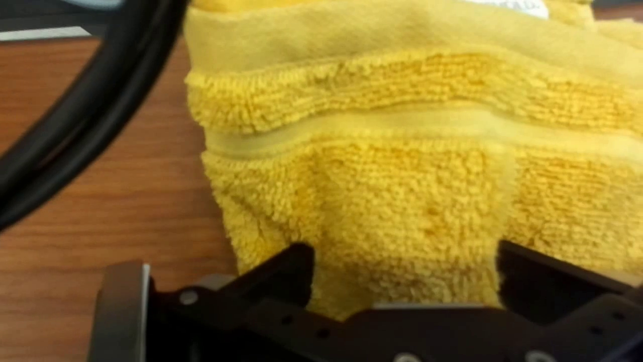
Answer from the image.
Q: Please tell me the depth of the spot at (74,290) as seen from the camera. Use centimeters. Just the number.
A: 16.9
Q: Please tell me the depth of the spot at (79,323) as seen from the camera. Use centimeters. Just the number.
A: 16.8
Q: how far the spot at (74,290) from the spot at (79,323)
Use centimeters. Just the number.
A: 1.5
